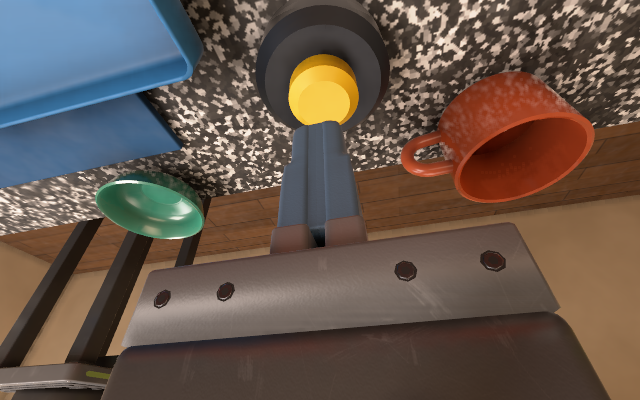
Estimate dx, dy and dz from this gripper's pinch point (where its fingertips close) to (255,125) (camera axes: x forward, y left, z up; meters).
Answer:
(0.117, 0.060, 0.045)

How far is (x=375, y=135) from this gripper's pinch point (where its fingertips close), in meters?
0.14

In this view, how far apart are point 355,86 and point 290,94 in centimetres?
4.0

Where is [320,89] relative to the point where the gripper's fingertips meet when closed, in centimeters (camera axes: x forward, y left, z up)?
(3.4, 0.2, 4.4)

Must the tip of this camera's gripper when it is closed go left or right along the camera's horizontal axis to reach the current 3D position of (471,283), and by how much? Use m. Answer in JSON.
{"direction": "right", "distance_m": 0.028}

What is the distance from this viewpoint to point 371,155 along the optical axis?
10.89 inches

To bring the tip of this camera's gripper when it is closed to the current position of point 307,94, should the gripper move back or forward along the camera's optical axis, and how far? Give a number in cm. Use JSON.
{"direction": "forward", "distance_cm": 3.6}

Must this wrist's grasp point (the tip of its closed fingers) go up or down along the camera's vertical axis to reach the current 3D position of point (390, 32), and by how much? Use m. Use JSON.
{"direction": "up", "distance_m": 0.094}

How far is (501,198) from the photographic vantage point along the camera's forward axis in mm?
239

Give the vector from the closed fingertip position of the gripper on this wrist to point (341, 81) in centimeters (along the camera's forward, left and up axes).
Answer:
(3.2, -1.0, 4.8)

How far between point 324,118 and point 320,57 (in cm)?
3.5

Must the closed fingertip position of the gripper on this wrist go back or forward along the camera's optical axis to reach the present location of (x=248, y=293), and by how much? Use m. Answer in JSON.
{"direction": "back", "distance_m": 0.063}

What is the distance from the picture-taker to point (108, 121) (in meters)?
0.23

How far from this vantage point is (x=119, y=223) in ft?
0.98

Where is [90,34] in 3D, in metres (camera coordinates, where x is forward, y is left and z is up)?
(0.175, 0.145, 0.104)

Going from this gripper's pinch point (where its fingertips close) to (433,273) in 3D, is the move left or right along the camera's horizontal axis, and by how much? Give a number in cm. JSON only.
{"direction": "right", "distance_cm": 2.2}

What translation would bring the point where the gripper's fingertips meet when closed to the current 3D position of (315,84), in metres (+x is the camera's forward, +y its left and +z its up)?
(0.031, 0.005, 0.046)

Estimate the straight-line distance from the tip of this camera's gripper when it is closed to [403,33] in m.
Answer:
0.12

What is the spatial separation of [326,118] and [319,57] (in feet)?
0.12

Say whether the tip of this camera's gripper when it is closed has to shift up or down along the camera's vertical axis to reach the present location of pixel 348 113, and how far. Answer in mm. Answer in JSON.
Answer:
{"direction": "up", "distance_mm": 35}
